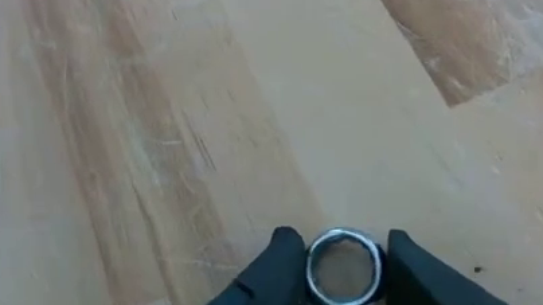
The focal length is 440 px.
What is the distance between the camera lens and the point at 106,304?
12.0 cm

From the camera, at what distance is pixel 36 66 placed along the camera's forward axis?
0.485 ft

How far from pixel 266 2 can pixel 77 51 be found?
0.06m

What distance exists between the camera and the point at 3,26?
0.15 m

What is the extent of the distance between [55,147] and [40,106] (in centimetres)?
1.5

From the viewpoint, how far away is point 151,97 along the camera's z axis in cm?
13.8

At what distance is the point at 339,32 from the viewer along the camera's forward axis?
0.14 metres

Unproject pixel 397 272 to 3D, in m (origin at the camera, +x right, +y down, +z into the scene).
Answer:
(0.026, 0.025, 0.086)

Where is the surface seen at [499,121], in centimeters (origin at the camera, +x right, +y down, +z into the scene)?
(6.5, -0.9, 11.9)

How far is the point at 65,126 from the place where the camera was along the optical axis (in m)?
0.14

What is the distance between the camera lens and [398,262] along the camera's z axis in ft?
0.28

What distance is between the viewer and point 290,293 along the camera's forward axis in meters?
0.07

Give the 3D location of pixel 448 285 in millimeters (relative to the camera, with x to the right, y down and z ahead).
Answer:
(31, 23, 72)

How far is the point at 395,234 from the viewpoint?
0.327ft
